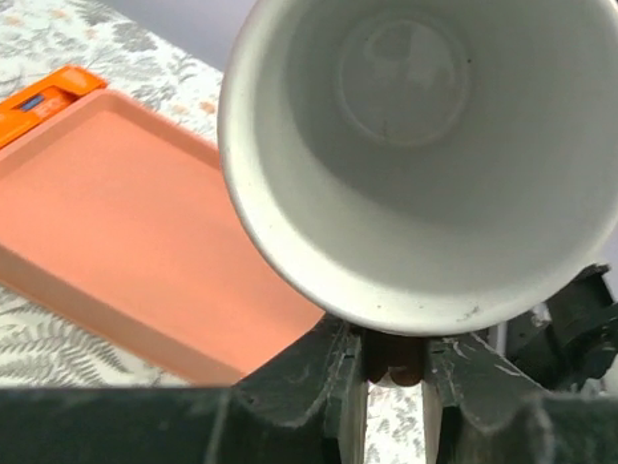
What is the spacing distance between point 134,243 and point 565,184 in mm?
468

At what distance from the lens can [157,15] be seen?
33.35 inches

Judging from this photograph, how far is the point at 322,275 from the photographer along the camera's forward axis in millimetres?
101

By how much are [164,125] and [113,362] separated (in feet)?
0.861

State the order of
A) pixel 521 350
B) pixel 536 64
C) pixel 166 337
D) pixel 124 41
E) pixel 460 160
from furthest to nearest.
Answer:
pixel 124 41, pixel 521 350, pixel 166 337, pixel 460 160, pixel 536 64

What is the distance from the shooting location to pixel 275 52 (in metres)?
0.091

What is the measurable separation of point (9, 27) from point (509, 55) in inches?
27.89

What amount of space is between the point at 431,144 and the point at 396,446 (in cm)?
41.5

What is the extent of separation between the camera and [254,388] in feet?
0.268

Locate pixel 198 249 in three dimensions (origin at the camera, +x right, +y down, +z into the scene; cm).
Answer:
(-9.7, 1.6, 54.5)

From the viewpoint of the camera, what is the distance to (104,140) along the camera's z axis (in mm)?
594

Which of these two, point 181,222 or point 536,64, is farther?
point 181,222

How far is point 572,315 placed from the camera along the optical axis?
0.507 m

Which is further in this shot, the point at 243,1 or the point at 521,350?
the point at 243,1

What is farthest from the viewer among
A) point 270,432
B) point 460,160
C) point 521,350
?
point 521,350

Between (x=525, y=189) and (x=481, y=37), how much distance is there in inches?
1.31

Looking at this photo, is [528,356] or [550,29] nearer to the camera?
[550,29]

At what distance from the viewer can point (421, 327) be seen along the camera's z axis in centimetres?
9.7

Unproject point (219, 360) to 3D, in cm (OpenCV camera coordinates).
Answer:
(-6.5, 9.7, 44.8)

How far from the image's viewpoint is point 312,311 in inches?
21.44

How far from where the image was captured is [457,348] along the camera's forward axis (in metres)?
0.094

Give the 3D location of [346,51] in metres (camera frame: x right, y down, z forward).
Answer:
(0.009, -0.040, 0.127)

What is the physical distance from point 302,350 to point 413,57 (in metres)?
0.072
